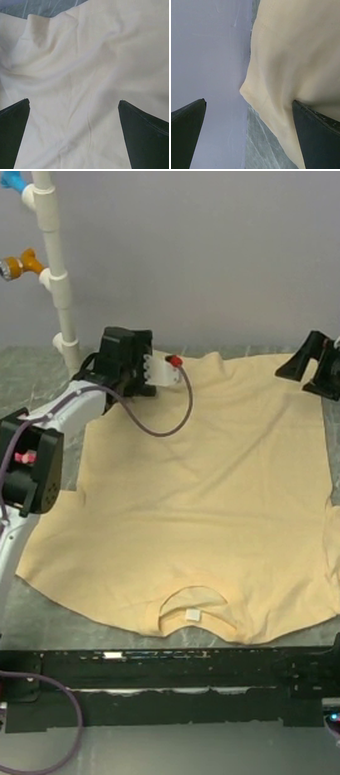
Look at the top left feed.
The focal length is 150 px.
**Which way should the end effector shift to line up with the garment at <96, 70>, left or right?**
Right.

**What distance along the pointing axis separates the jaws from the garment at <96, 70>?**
~6.7 centimeters.

